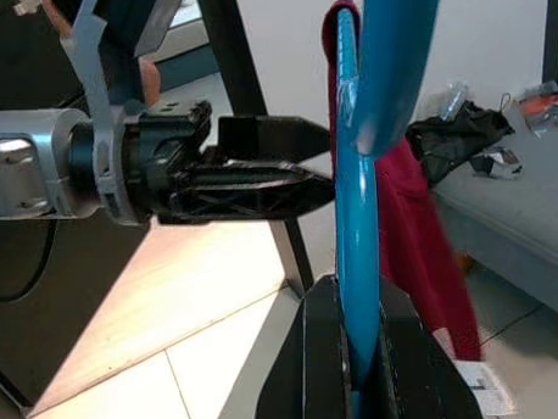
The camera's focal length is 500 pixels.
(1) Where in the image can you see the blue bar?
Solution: (x=357, y=242)
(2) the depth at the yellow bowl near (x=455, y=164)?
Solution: Not in frame
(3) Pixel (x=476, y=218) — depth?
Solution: 96.3 centimeters
